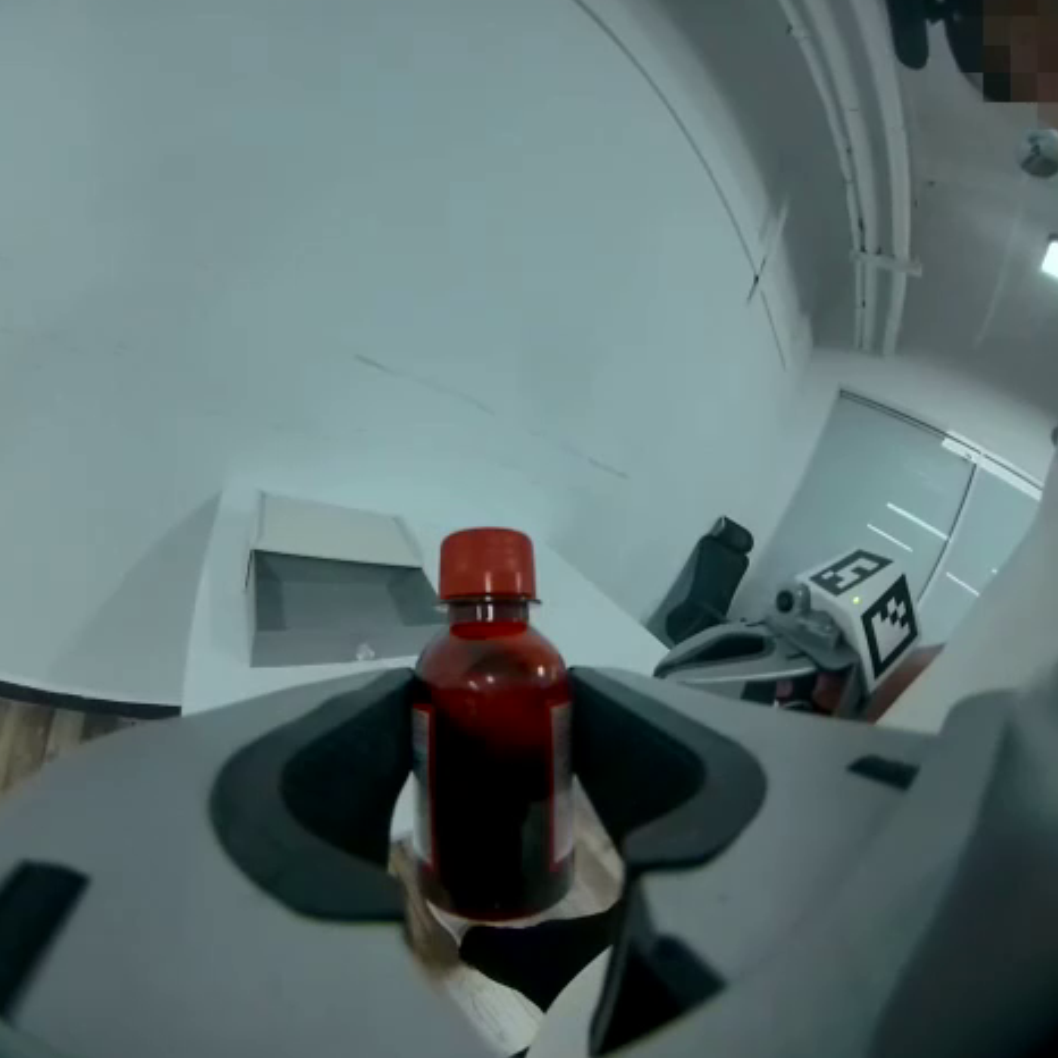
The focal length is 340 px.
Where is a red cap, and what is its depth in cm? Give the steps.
Pixel: (482, 564)
Edges: (441, 564), (532, 564)
Span in pixels = 532 - 441 = 91 px
Physical span ≈ 3.0 cm
Depth = focal length × physical span / span in pixels = 340 × 3.0 / 91 = 11.2 cm
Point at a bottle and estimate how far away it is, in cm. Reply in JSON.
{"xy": [493, 700], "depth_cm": 9.1}
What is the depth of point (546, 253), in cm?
63.3
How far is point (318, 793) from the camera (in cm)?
5.6
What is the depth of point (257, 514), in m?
0.393
